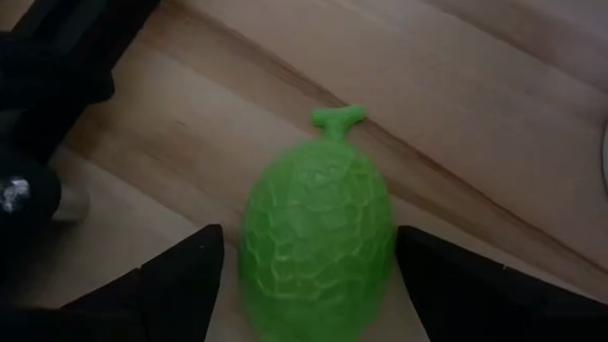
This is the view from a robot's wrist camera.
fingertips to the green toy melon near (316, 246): 2 cm
